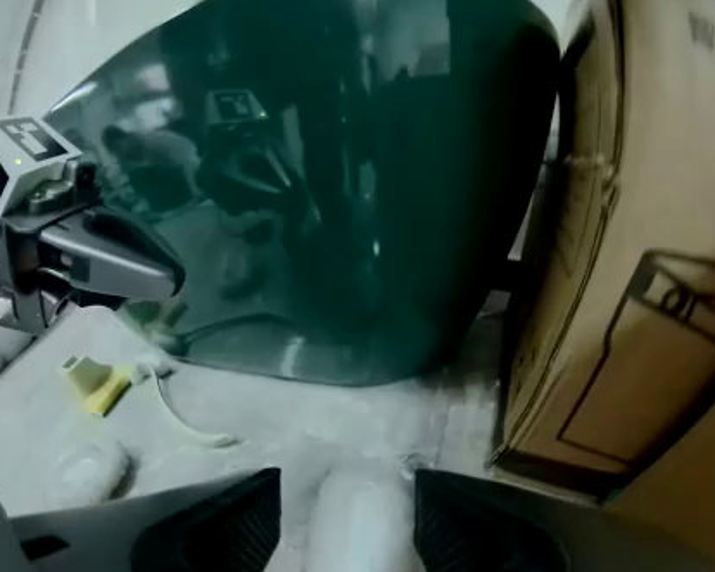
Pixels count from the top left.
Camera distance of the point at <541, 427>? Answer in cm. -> It's 21.8 centimetres away.
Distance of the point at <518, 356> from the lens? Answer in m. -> It's 0.332 metres away.
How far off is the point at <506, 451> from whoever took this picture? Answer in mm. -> 254 millimetres, roughly.
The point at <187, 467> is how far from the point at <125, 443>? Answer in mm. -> Estimated: 168 millimetres.
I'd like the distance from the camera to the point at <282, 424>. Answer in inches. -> 14.6 inches.
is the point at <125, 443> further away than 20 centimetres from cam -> Yes
